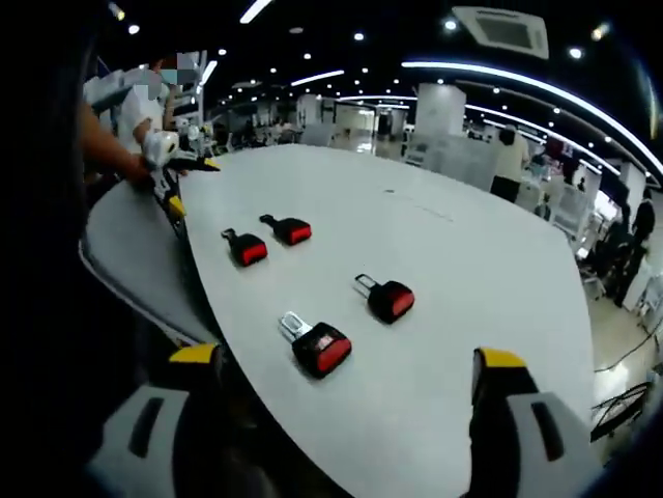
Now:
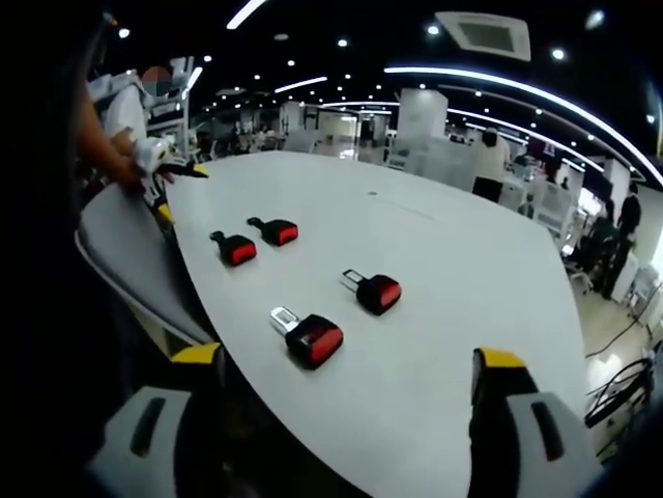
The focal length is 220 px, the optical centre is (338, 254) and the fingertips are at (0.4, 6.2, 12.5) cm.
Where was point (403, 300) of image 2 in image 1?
[415, 308]
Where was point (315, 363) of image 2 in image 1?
[322, 373]
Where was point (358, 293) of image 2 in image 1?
[370, 299]
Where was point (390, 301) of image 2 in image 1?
[401, 309]
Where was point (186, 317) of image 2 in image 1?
[196, 321]
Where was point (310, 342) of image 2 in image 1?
[317, 351]
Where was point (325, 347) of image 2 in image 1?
[333, 356]
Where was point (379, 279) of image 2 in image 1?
[392, 286]
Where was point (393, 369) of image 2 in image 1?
[401, 378]
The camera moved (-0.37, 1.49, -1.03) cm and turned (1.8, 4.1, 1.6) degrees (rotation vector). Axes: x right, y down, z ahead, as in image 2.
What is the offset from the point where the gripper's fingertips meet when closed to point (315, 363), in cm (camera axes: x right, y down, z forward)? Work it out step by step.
In image 1: (322, 373)
Lens distortion: too large to triangulate
Estimated depth ≈ 20.0 cm
Right of the camera ≈ -2.3 cm
Down from the camera ≈ 10.9 cm
Offset = (right, down, depth) - fingertips = (-2.3, 10.9, 20.0) - (0.4, 6.2, 12.5) = (-2.7, 4.7, 7.5) cm
Would the fingertips close on that exact spot? no
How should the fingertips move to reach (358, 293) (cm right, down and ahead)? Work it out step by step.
In image 1: (370, 299)
Lens distortion: too large to triangulate
Estimated depth ≈ 29.2 cm
Right of the camera = (x - centre x) · depth / focal length = (358 - 338) · 29.2 / 220 = 2.7 cm
Down from the camera = (y - centre y) · depth / focal length = (293 - 254) · 29.2 / 220 = 5.2 cm
Offset = (right, down, depth) - fingertips = (2.7, 5.2, 29.2) - (0.4, 6.2, 12.5) = (2.3, -1.0, 16.7) cm
Would the fingertips close on that exact spot? no
